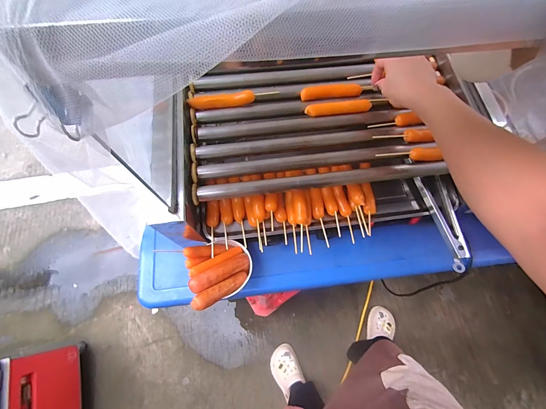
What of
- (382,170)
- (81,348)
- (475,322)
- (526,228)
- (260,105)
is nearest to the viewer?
(526,228)

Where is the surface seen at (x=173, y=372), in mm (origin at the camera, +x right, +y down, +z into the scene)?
(-401, 677, 1056)

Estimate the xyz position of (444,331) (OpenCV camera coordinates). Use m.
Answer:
(0.736, 0.546, 1.126)

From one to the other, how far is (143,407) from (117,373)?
16.9cm

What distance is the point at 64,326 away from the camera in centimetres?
110.5

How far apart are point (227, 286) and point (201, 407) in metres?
0.85

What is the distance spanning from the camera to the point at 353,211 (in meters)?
0.47

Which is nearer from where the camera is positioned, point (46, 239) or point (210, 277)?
point (210, 277)

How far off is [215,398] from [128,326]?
462 mm

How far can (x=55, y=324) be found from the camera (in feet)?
3.64

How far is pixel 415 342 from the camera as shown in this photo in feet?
3.68

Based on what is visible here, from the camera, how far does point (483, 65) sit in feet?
0.80

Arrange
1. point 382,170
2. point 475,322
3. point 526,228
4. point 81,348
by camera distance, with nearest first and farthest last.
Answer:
point 526,228 → point 382,170 → point 81,348 → point 475,322

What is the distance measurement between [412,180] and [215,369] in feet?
3.38

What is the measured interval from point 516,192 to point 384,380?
479 millimetres

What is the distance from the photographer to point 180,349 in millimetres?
1086

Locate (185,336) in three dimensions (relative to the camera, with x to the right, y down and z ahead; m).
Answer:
(-0.369, 0.556, 1.099)

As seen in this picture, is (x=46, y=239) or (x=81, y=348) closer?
(x=81, y=348)

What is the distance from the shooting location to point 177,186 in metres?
0.37

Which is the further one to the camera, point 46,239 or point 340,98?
point 46,239

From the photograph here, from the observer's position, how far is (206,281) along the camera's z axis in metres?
0.45

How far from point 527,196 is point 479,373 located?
1.24m

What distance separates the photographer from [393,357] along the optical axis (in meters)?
0.61
